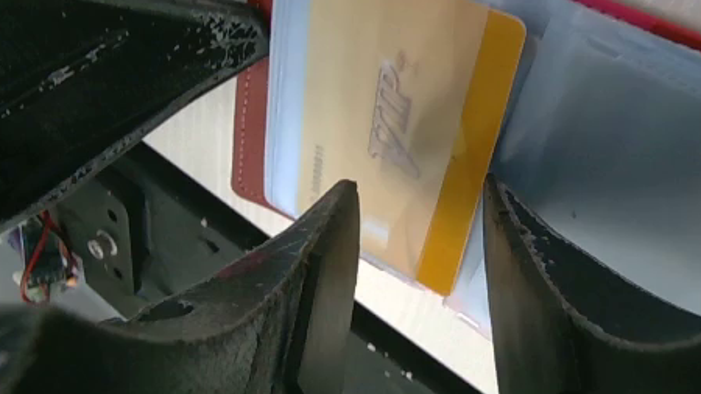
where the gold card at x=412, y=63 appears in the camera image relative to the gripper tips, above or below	Above
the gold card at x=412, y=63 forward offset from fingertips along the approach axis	2.1 centimetres
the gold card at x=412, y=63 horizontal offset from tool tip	Left: 0.2 centimetres
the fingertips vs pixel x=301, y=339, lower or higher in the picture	Higher
